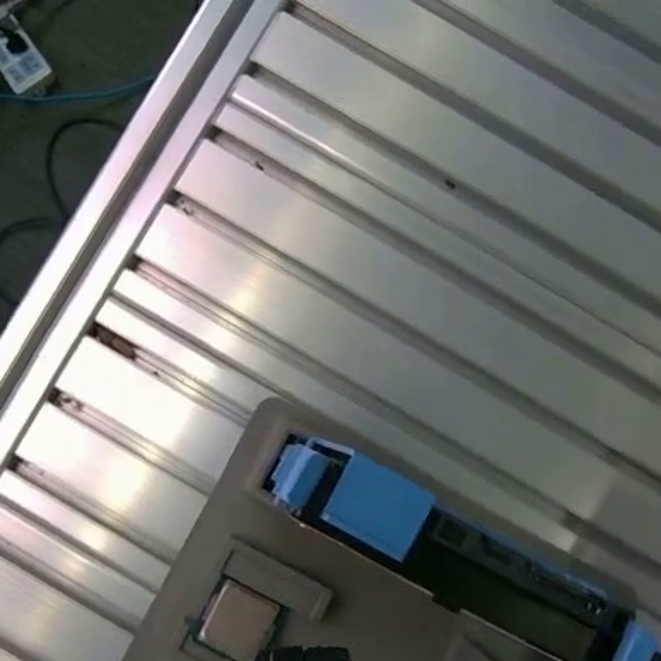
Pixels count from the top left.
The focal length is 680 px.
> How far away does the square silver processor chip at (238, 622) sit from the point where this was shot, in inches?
Looks like 12.9 in.
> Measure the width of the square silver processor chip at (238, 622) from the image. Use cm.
Just about 3.4 cm.
